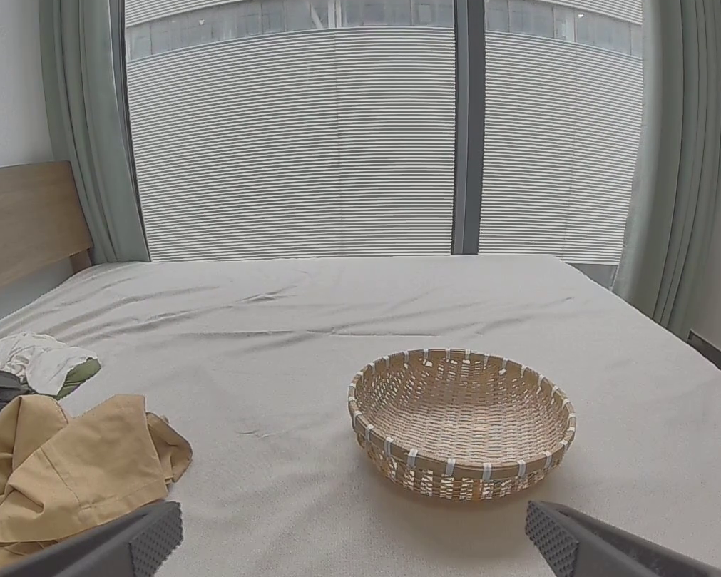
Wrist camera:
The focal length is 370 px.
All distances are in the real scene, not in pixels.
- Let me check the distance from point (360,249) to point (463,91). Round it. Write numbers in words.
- seventy-four centimetres
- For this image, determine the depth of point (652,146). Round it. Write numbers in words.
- one hundred sixteen centimetres
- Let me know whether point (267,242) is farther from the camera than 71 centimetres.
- yes
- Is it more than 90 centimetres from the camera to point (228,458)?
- no
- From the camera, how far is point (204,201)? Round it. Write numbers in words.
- one hundred forty-nine centimetres
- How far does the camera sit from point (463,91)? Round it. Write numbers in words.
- one hundred twenty-nine centimetres
